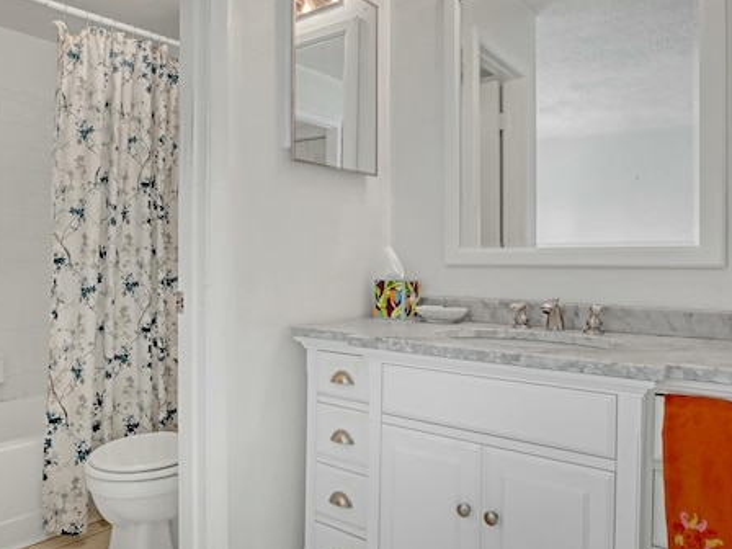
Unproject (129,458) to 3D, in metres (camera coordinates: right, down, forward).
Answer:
(-0.88, 0.68, 2.05)

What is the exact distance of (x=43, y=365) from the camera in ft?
9.34

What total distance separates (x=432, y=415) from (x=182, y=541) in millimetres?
780

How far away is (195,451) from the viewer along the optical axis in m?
1.54

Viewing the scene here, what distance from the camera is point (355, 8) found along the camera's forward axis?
1.95 meters

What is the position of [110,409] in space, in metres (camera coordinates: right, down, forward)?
(-1.13, 0.59, 2.42)

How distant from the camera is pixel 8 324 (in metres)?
2.74

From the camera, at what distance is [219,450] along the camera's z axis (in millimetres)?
1547

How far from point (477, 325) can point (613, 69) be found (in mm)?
873

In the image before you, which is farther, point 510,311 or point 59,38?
point 59,38

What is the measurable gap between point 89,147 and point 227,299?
1262 mm

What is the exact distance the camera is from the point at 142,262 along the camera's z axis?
2.50m

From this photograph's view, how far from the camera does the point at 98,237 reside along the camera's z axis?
2348 millimetres

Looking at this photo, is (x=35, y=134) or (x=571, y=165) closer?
(x=571, y=165)

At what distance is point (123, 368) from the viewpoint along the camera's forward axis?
2491 mm

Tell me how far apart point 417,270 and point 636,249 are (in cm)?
72

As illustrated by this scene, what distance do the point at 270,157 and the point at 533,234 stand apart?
879 millimetres

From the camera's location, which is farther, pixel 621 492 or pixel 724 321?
pixel 724 321

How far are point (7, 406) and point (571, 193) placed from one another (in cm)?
272

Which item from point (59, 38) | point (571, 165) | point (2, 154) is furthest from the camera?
point (2, 154)

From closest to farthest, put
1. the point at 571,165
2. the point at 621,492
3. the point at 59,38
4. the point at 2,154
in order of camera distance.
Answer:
the point at 621,492
the point at 571,165
the point at 59,38
the point at 2,154

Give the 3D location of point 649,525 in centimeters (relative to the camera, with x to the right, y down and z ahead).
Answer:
(58, 52, 124)

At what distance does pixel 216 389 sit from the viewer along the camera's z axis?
1537mm
